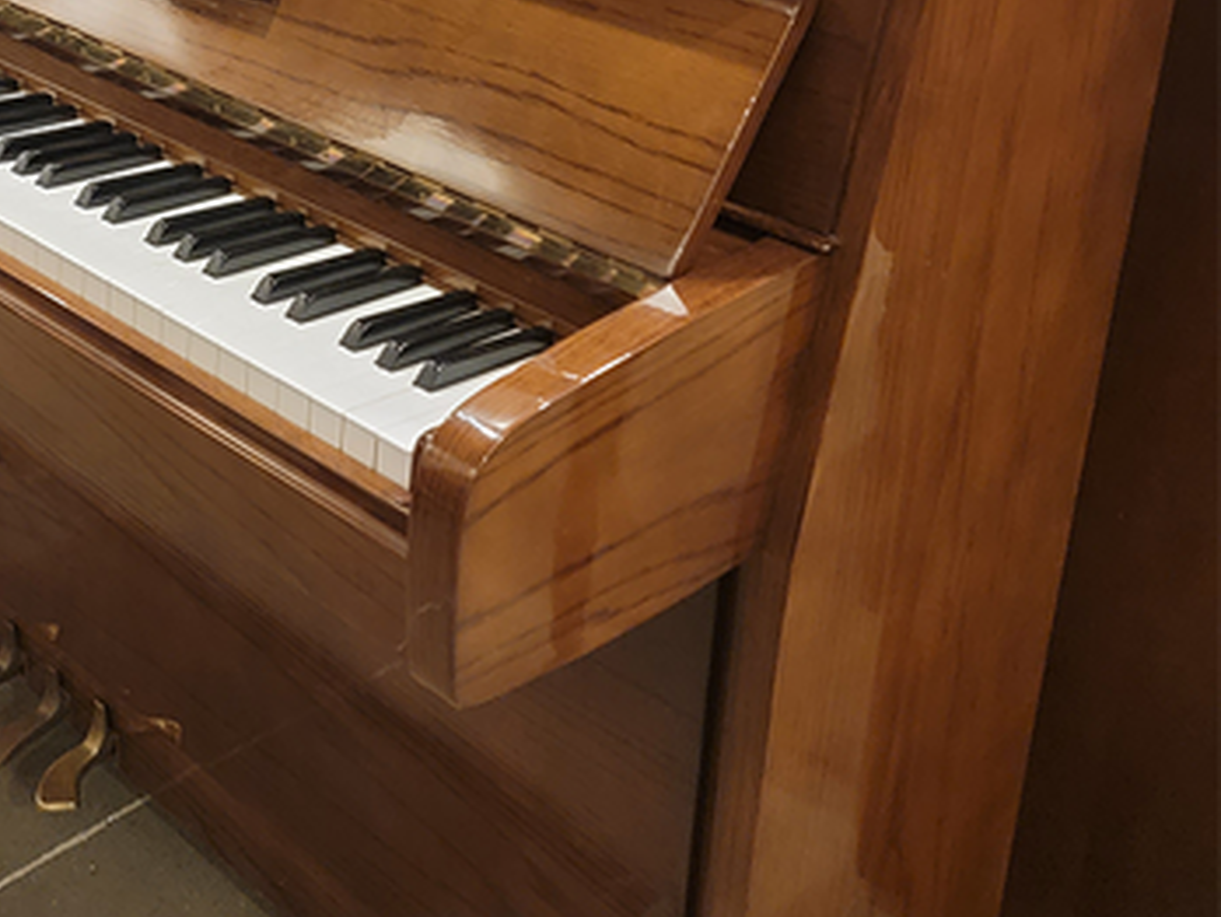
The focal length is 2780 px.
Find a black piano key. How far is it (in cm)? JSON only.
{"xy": [407, 320], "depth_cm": 211.6}
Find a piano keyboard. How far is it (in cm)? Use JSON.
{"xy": [36, 183], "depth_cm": 238.2}
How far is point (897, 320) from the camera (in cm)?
207.3
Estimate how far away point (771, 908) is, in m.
2.240
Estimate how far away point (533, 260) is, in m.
2.121
